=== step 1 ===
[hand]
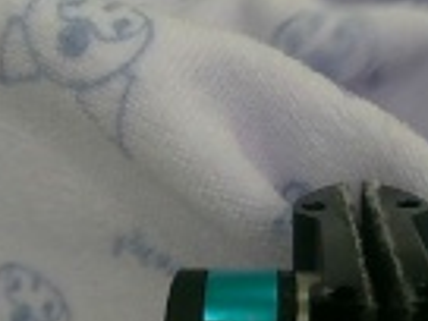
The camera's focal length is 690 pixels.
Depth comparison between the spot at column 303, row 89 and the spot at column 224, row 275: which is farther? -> The spot at column 303, row 89.
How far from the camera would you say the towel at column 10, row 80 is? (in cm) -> 13.3 cm.
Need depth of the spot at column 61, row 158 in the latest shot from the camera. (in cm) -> 13.2 cm.
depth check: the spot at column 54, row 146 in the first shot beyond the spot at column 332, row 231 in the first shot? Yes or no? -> Yes.
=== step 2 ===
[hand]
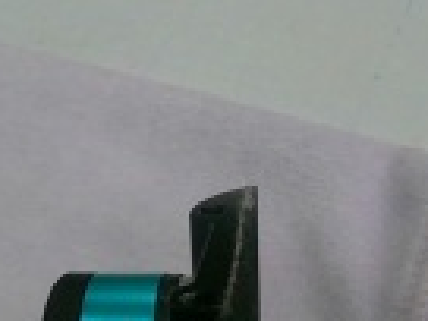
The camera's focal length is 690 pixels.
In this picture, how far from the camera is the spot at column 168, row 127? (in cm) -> 20.8 cm.
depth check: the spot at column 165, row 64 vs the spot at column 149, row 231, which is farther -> The spot at column 165, row 64.
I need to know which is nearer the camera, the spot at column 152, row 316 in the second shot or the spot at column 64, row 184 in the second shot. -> The spot at column 152, row 316 in the second shot.
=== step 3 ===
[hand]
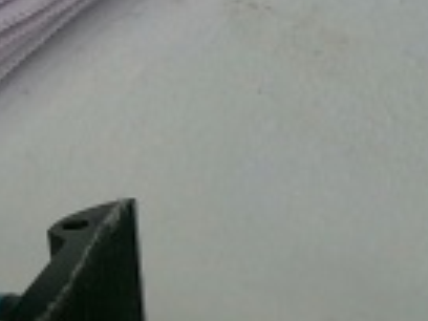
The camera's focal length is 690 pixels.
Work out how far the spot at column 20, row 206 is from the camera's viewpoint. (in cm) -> 18.0 cm.
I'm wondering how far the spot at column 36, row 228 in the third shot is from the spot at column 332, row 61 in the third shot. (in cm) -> 9.9 cm.
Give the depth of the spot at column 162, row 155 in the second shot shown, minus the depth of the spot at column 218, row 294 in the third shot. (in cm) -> 4.6 cm.
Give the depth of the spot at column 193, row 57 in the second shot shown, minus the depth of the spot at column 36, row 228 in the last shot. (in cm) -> 5.1 cm.
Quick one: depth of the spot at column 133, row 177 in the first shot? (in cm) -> 12.5 cm.
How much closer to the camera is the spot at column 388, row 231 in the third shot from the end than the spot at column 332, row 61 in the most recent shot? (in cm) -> 12.1 cm.
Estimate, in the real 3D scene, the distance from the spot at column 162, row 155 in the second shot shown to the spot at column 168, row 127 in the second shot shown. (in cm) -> 1.1 cm.
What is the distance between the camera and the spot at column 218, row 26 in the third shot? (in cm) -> 22.7 cm.
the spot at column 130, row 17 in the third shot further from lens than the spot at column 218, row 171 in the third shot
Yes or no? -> Yes.
